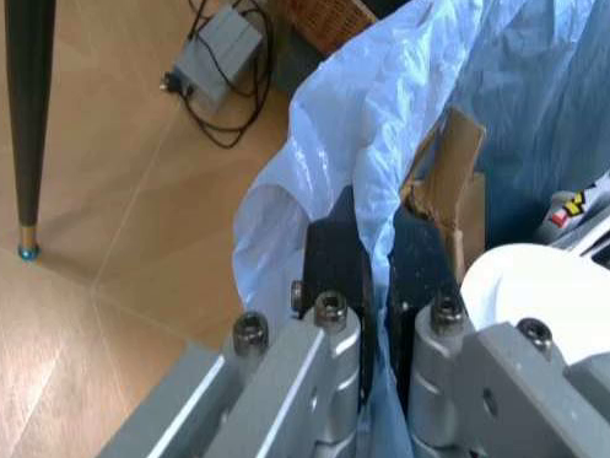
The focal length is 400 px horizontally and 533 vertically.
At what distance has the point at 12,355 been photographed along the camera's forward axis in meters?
0.730

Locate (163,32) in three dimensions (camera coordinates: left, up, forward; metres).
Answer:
(0.370, 0.389, 1.068)

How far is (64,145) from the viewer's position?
877 millimetres

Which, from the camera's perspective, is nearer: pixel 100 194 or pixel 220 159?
pixel 100 194

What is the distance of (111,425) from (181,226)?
0.324m

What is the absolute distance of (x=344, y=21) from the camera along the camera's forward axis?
1009mm

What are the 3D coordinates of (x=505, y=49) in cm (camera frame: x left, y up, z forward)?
(-7.8, 5.2, 14.7)

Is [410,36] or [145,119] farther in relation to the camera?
[145,119]

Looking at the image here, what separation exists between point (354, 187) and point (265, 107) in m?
1.041

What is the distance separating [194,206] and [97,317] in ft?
0.861

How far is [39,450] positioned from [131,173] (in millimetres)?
426

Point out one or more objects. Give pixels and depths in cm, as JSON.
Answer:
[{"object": "brown carton", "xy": [444, 176], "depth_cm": 16.1}]

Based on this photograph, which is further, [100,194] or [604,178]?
[100,194]

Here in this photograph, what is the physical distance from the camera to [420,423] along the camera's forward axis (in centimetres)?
9.6

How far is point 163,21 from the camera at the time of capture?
1.079m

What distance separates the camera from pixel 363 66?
0.420 feet

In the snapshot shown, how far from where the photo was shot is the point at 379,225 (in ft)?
0.341

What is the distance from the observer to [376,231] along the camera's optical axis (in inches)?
4.10
